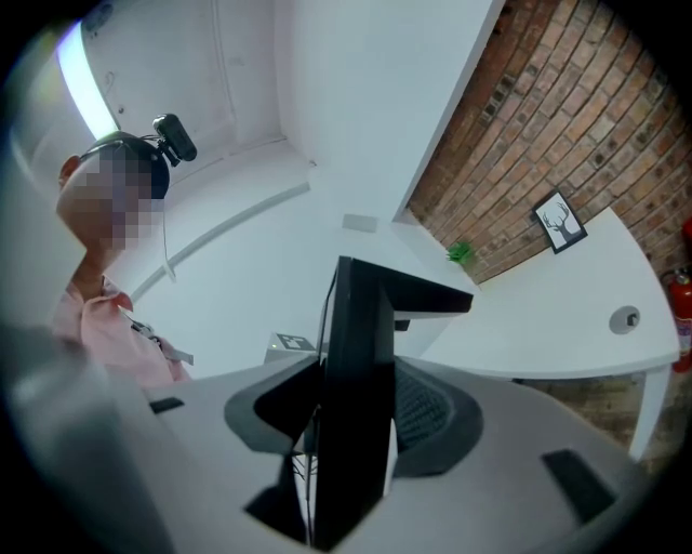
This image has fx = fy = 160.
Quick one: depth of the telephone at pixel [362, 347]?
A. 31 cm B. 56 cm C. 9 cm D. 17 cm
C.
Of the surface at [253, 233] and the surface at [426, 338], which sits deeper in the scene?
A. the surface at [426, 338] B. the surface at [253, 233]
B.
Which of the two, the surface at [303, 139] or the surface at [434, 238], is further from the camera?
A. the surface at [303, 139] B. the surface at [434, 238]
A.
Distance of the surface at [298, 185] from the lens?
A. 60 cm B. 114 cm C. 17 cm D. 32 cm
B.
What's the range from the camera to the surface at [230, 165]?
A. 118 cm B. 213 cm C. 703 cm D. 387 cm
A.
Work out how far the telephone at pixel [362, 347] is from the surface at [298, 185].
A. 73 cm B. 453 cm C. 247 cm D. 135 cm
D.
How far into the scene is the surface at [282, 171], counting from the camera?
A. 120 cm B. 60 cm
A.
